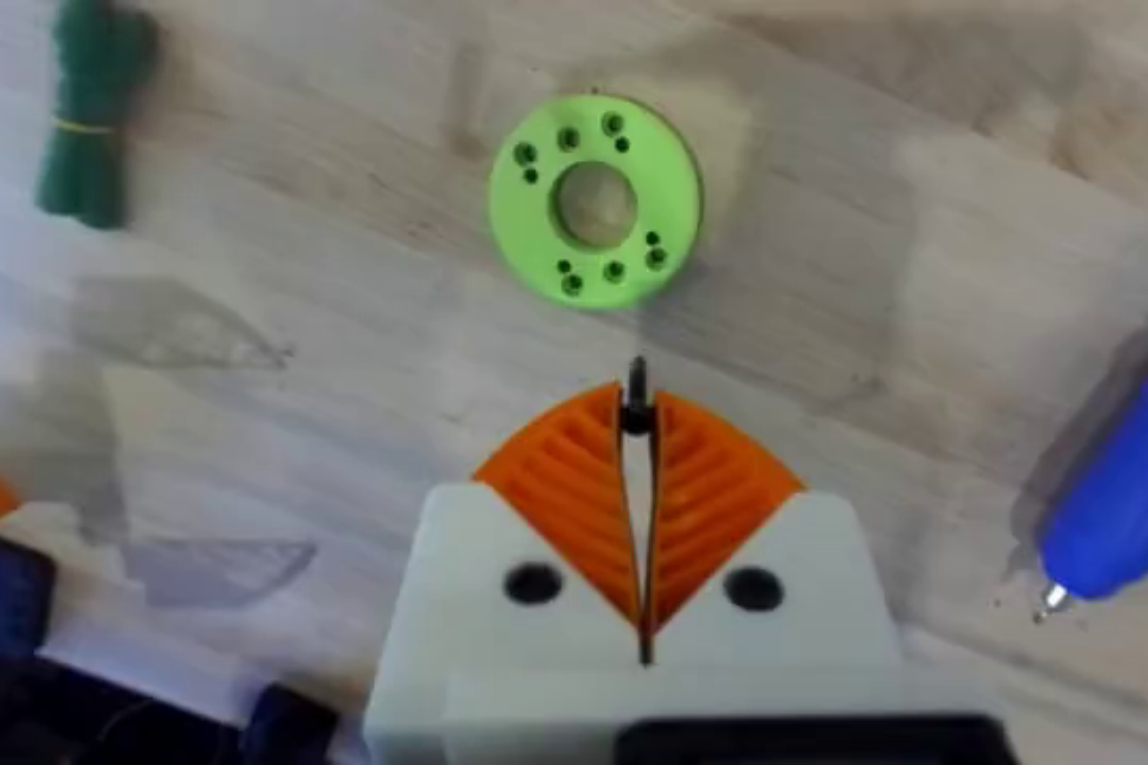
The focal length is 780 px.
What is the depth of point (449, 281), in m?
0.36
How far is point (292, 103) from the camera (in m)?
0.34
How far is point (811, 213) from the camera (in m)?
0.34
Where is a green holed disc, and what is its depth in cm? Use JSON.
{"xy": [585, 128], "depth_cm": 31.6}
